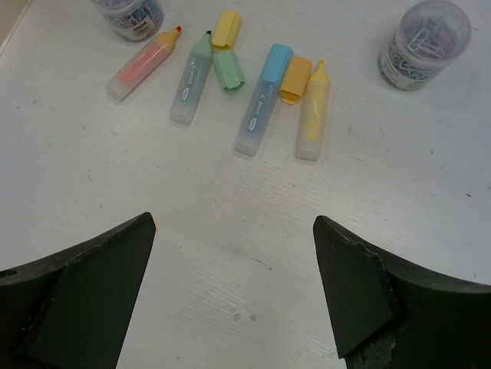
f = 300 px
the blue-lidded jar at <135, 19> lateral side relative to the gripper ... Left
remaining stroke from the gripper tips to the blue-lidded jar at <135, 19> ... 24.0 cm
